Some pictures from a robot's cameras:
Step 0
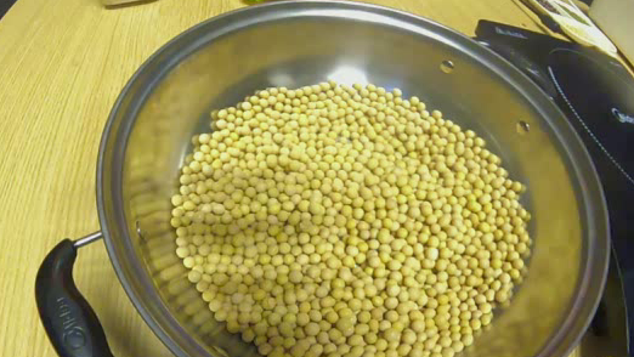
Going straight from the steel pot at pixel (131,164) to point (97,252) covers 7.6cm.
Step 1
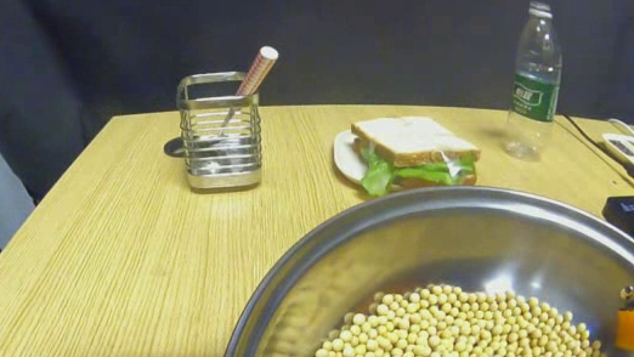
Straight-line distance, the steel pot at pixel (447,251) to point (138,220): 24.6cm.
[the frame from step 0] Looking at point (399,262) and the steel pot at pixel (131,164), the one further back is point (399,262).
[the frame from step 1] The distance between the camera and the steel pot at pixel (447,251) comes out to 24.0cm.
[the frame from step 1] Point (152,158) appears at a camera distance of 41.7cm.
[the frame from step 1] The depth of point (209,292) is 23.6cm.
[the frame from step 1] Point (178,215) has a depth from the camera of 31.5cm.
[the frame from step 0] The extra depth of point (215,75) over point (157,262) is 6.8cm.
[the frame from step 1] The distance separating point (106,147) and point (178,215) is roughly 21.5cm.
